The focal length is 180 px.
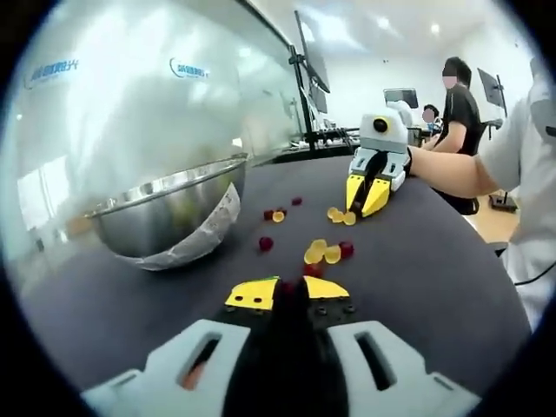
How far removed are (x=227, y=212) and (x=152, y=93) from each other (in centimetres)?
66.1

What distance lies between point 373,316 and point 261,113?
1474mm

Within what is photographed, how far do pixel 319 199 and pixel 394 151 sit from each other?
5.78 inches

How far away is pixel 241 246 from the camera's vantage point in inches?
7.73

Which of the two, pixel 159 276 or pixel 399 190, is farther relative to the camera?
pixel 399 190

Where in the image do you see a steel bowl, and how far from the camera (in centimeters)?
(165, 213), 10.7 centimeters

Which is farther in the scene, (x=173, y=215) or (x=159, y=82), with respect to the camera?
(x=159, y=82)

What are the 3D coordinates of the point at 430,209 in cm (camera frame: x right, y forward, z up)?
(18.6, 17.8, -1.0)

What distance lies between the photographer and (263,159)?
138.3 cm

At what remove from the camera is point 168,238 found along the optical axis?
0.117 m

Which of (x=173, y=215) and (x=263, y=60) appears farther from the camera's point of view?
(x=263, y=60)

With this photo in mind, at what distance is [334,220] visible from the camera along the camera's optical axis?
8.32 inches

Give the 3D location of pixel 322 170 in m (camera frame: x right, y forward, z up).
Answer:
(0.111, 0.509, 0.089)

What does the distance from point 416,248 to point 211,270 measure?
0.623ft

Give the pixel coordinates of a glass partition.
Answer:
(174, 95)

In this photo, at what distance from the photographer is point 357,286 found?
10.9 centimetres

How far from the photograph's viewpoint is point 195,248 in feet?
0.458

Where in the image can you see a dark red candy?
(286, 287)

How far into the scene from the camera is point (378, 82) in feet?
8.747

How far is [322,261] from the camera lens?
0.477 ft

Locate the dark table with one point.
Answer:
[434,287]
